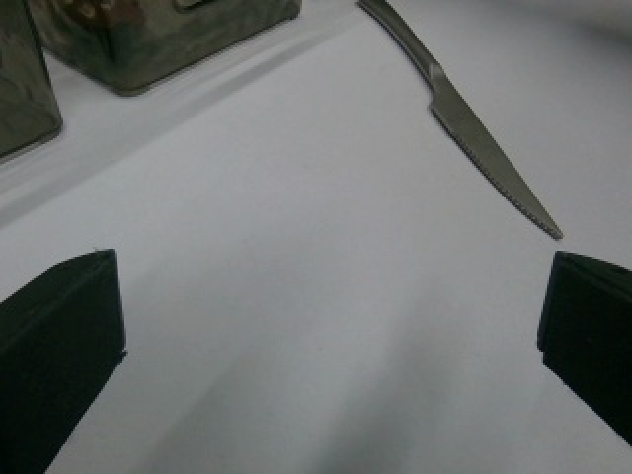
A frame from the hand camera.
closer one (the table knife at (x=467, y=117), the spot at pixel (x=123, y=184)): spot at pixel (x=123, y=184)
the spot at pixel (x=374, y=115) depth (inches): 9.0
depth at the spot at pixel (x=313, y=50) (inches): 10.3
depth to the spot at pixel (x=611, y=350) (inches): 2.9
line length the table knife at (x=467, y=117) to the spot at pixel (x=24, y=32) (inches): 8.1
distance from camera to the spot at pixel (x=24, y=32) (inches): 5.9
the spot at pixel (x=271, y=277) z distance from camera (inches): 6.1
